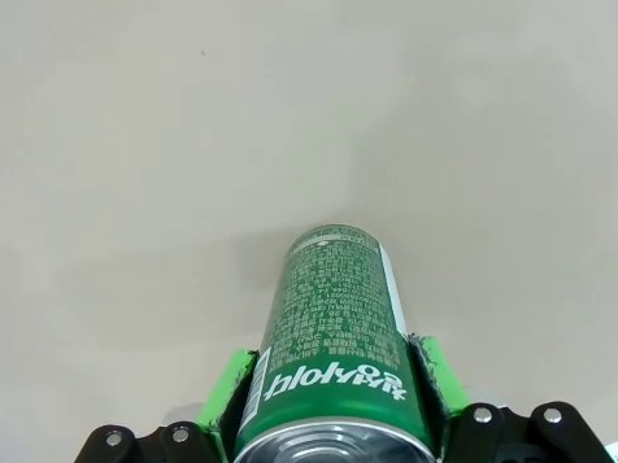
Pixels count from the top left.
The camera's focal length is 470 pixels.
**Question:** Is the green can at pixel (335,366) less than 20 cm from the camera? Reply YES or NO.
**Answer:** YES.

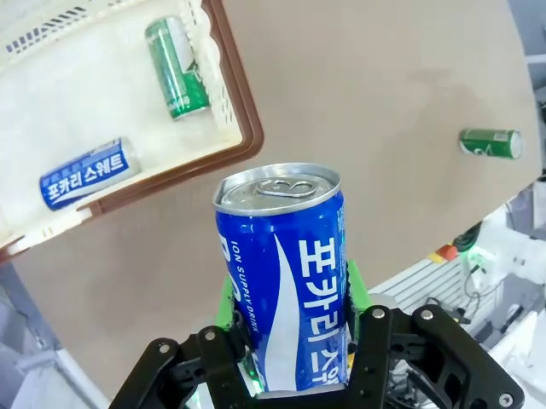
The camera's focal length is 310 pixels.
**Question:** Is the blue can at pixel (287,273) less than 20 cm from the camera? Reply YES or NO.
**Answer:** YES.

